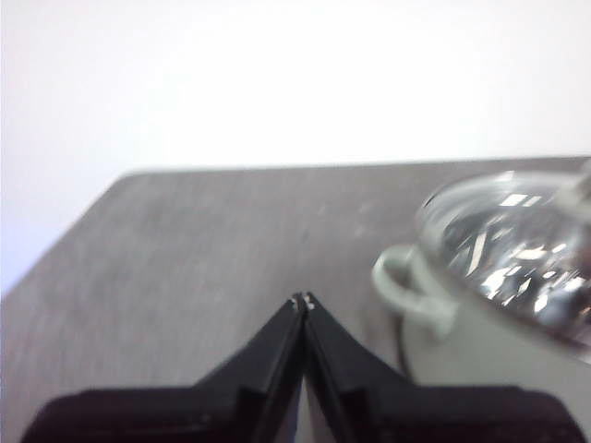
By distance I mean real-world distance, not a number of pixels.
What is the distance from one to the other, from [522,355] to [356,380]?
0.181m

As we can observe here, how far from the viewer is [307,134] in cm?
78.9

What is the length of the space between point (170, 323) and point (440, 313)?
27.8 centimetres

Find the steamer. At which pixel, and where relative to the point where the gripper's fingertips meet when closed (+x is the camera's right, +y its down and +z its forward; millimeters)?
(479, 341), offset (102, 42, 111)

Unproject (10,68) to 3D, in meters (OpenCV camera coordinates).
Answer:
(-0.494, -0.260, 0.709)

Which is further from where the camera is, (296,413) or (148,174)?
(148,174)

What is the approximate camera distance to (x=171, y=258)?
1.727 feet

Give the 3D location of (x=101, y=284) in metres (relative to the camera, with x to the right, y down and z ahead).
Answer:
(-0.230, 0.072, 0.482)

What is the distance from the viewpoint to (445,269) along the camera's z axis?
26.3 cm

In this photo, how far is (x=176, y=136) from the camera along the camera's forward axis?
783mm

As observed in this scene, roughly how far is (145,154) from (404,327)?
629mm

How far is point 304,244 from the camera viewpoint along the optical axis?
55.2 cm

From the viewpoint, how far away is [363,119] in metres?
0.779

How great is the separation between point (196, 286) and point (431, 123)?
21.40 inches

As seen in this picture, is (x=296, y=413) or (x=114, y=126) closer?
(x=296, y=413)

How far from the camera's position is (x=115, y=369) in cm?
37.3

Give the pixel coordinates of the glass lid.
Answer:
[517, 250]

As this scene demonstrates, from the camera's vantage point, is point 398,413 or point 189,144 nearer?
point 398,413

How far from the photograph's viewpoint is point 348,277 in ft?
1.598
